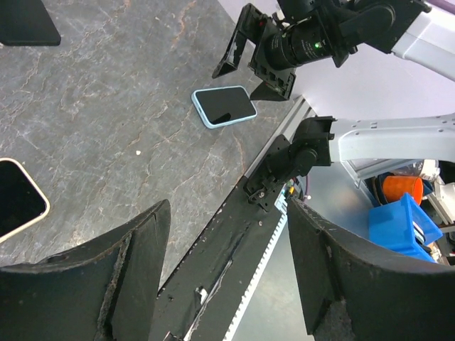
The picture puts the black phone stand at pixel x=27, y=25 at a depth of 35.6 centimetres.
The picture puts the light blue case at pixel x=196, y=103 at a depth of 50.1 centimetres.
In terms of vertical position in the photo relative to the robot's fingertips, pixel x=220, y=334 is further down.
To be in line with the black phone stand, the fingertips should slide 26.1 centimetres left.
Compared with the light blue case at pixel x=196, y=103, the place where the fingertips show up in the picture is lower.
